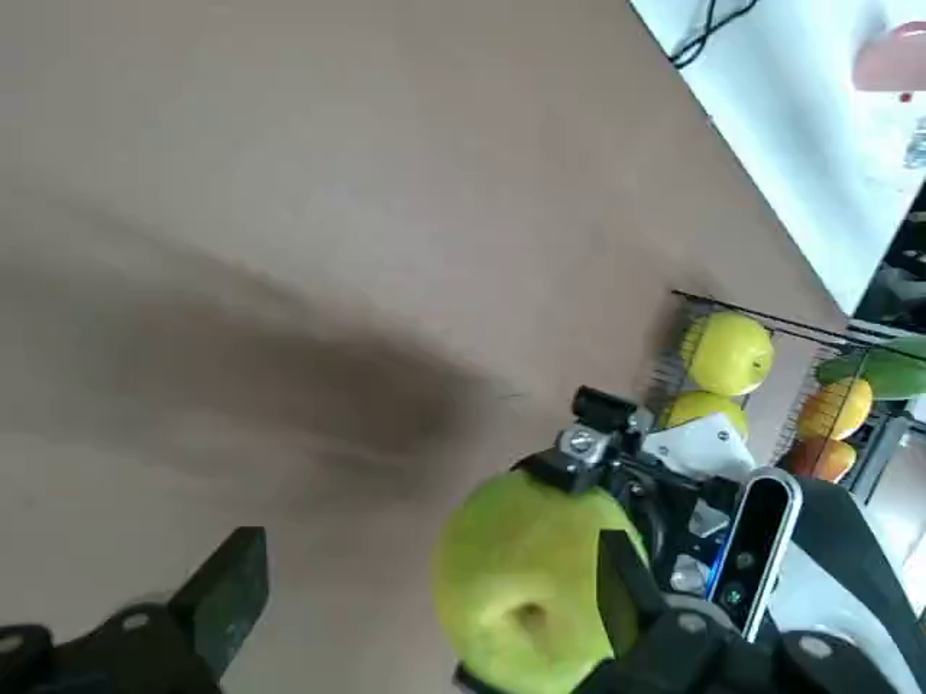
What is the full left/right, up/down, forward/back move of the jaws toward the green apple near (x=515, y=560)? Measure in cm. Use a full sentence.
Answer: The move that takes the tool tip to the green apple near (x=515, y=560), in its own frame, is 2.9 centimetres right, 5.1 centimetres down and 8.6 centimetres forward.
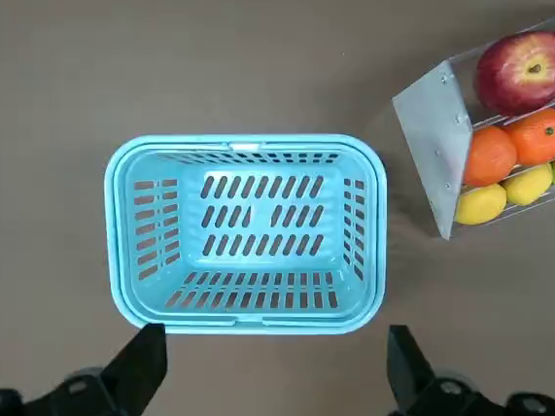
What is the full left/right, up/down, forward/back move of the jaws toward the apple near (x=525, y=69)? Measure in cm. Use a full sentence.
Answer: The move that takes the tool tip to the apple near (x=525, y=69), in its own frame, is 20.9 centimetres right, 15.2 centimetres up and 20.7 centimetres forward.
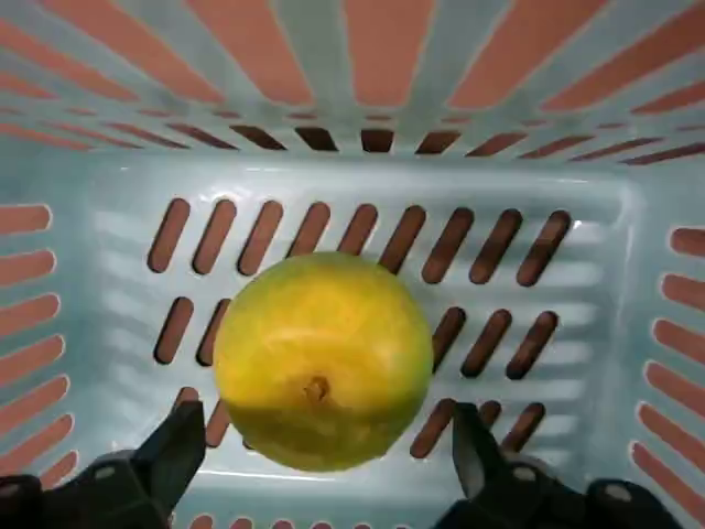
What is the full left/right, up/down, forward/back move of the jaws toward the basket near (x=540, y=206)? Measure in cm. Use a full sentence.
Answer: The move that takes the tool tip to the basket, in its own frame, is 9.1 centimetres right, 7.4 centimetres up and 4.7 centimetres forward.
